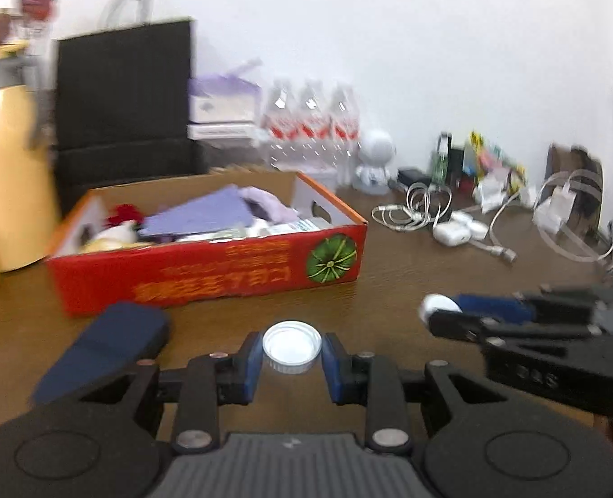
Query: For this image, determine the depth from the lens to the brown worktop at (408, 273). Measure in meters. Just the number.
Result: 0.396
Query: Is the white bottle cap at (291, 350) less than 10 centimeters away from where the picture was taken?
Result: No.
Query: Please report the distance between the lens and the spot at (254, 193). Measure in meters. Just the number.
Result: 0.451
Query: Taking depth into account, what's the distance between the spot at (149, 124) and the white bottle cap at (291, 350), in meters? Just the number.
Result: 0.463
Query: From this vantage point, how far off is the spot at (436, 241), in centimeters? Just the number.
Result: 48.4
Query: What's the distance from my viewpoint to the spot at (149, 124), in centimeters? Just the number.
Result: 46.2
